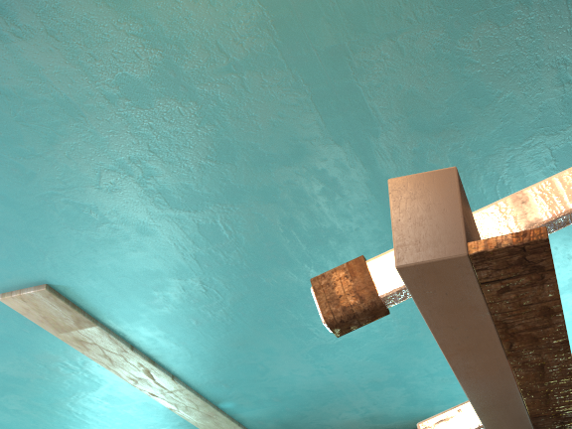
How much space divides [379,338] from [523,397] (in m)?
4.33

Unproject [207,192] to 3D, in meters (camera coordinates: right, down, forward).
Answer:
(-0.45, -0.12, 5.34)

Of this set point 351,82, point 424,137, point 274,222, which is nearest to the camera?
point 351,82

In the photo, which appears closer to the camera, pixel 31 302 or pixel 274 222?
pixel 274 222

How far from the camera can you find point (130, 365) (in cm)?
721

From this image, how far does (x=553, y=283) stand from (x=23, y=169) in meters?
3.73

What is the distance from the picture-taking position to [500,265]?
199 centimetres

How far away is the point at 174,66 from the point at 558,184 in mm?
2537

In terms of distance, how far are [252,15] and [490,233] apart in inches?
85.6

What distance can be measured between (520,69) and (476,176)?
926 mm

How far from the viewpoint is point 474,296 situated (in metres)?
2.12

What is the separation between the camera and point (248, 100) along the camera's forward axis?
4.69 metres

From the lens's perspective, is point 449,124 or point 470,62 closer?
point 470,62

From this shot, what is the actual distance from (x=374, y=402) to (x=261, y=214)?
3397 mm

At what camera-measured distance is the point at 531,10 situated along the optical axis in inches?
162

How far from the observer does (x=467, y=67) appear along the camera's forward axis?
14.6 feet

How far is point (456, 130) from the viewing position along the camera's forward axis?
191 inches

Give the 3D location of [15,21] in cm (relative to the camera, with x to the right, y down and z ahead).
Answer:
(-115, -82, 430)

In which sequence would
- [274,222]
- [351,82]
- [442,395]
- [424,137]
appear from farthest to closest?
[442,395], [274,222], [424,137], [351,82]

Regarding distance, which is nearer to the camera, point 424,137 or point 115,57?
point 115,57

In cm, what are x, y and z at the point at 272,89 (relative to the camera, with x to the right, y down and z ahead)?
(-6, -63, 461)

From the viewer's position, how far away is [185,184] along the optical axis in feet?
17.3

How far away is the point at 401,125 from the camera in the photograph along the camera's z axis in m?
4.82
